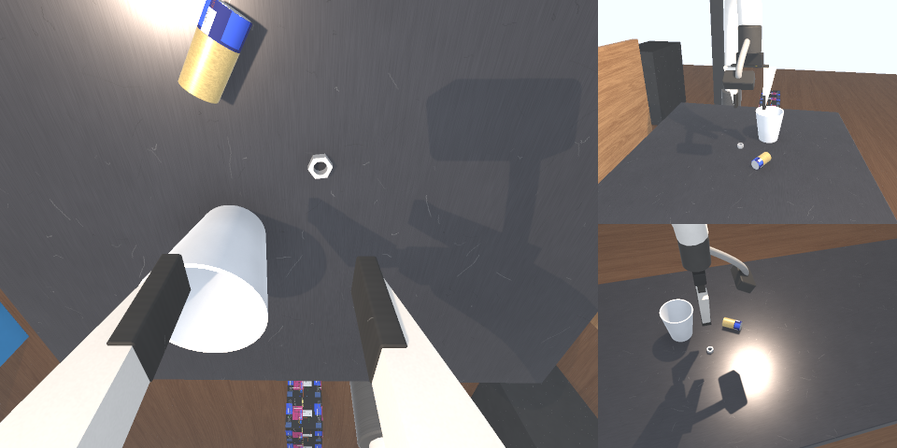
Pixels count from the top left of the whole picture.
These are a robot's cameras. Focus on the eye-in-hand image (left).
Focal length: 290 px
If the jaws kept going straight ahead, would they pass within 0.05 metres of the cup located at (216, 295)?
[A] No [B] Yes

[A] No

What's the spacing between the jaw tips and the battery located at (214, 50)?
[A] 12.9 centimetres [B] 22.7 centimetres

[A] 12.9 centimetres

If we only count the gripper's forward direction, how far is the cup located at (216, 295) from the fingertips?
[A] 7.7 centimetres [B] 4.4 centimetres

[A] 7.7 centimetres

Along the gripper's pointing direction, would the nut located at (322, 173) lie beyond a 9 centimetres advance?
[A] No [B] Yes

[B] Yes

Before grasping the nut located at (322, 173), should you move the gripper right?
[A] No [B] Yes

[B] Yes

